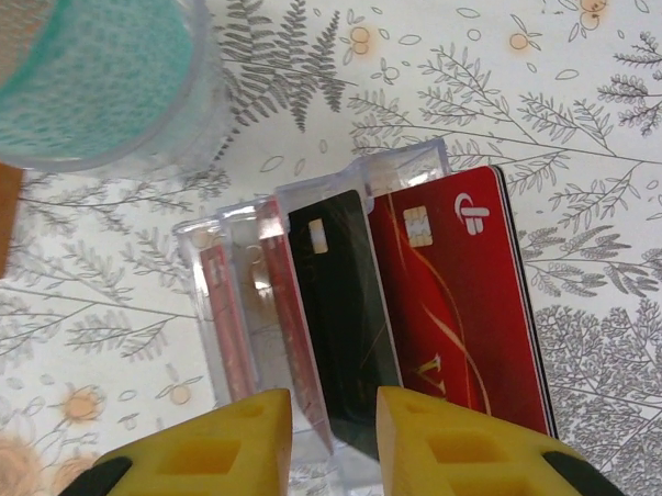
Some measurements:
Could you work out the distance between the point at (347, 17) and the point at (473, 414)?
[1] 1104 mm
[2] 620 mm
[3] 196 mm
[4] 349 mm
3
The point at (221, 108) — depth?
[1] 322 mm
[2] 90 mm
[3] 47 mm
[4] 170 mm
4
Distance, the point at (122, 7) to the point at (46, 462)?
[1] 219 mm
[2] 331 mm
1
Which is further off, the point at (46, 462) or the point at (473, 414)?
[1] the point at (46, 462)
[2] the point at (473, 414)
1
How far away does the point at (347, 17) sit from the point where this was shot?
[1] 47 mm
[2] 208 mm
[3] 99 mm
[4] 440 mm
2
